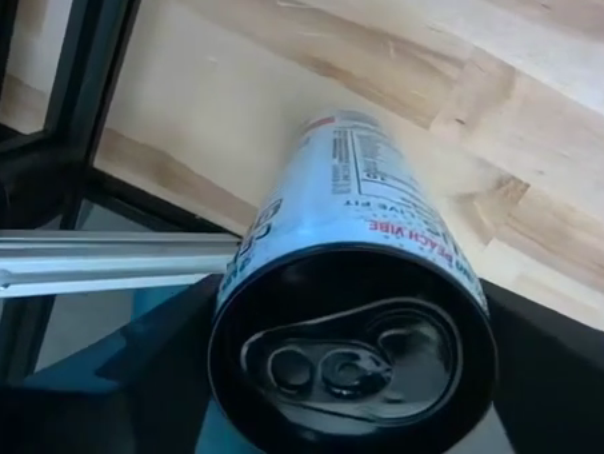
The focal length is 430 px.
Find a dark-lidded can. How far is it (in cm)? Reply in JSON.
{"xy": [352, 353], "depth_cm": 8.1}
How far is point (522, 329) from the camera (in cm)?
8.0
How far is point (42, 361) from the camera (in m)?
0.294
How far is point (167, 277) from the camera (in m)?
0.195
